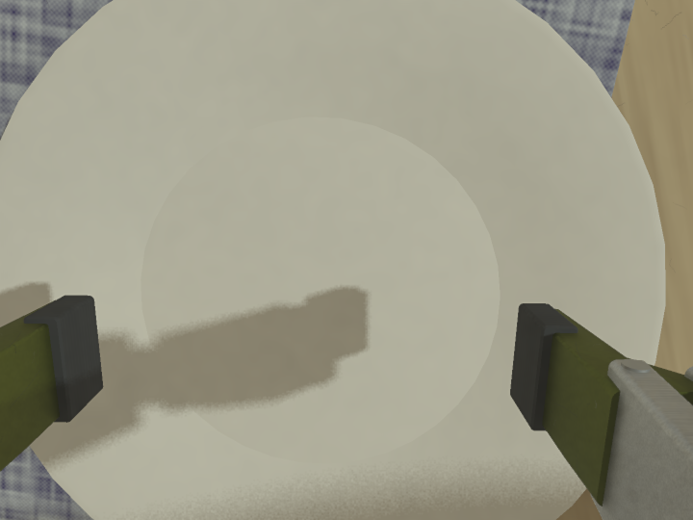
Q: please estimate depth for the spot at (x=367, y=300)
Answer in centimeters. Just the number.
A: 19.5
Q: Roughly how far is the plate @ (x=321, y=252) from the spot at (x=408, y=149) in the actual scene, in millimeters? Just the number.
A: 49
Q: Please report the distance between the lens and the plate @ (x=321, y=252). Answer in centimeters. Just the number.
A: 19.1
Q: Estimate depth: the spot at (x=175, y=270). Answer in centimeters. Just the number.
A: 19.4
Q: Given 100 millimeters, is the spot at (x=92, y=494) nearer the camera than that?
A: no
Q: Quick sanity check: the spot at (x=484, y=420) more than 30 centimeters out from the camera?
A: no
